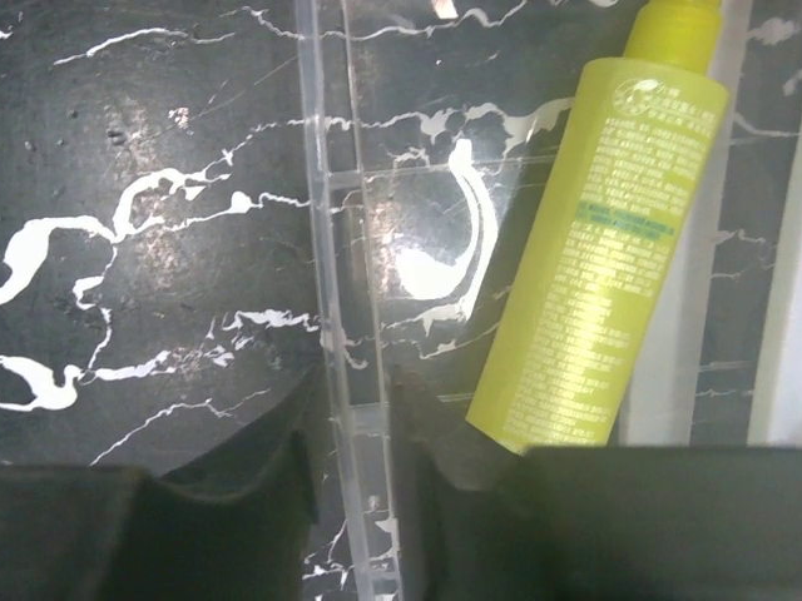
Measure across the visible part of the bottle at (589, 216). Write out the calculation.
Actual size ≈ 3.8 cm
Edges: (542, 200), (674, 245)
Apparent size = √((674 − 542)² + (245 − 200)²) = 139 px
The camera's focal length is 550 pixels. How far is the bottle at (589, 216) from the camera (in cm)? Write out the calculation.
Distance from the camera = focal length × actual size / apparent size = 550 × 3.8 / 139 = 15.0 cm
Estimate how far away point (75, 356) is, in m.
0.18
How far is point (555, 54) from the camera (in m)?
0.18
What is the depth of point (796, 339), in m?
0.21
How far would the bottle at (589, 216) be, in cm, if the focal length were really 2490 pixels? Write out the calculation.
Distance from the camera = focal length × actual size / apparent size = 2490 × 3.8 / 139 = 68.1 cm
